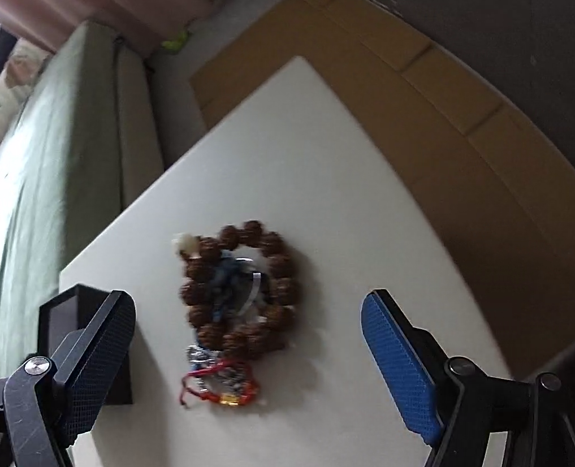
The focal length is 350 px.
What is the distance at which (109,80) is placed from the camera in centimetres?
96.1

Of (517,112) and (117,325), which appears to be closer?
(117,325)

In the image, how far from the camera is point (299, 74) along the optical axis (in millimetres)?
281

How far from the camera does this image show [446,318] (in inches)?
6.62

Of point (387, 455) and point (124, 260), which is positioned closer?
point (387, 455)

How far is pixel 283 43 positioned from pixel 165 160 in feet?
1.832

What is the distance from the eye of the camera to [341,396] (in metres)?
0.187

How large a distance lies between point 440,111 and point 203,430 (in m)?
0.708

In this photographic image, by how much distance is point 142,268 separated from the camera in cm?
32.0

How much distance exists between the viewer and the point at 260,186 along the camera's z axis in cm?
26.9

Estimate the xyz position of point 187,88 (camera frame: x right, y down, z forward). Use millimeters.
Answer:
(-378, -557, 1222)

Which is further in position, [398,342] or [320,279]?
[320,279]

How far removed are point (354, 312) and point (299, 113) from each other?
160mm

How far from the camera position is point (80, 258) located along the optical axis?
398mm

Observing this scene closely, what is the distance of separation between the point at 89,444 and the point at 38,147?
31.74 inches

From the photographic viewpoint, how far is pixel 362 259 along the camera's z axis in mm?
206

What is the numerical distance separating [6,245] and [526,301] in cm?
110.6

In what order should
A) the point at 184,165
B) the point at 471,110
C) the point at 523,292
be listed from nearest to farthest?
the point at 184,165 → the point at 523,292 → the point at 471,110

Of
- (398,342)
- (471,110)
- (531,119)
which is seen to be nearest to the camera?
(398,342)

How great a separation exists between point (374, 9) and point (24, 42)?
152.2 cm

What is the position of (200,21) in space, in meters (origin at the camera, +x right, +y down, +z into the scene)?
(-0.386, -0.986, 1.377)

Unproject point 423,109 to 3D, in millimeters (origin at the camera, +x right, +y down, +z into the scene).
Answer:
(303, -261, 686)

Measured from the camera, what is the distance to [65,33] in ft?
3.754
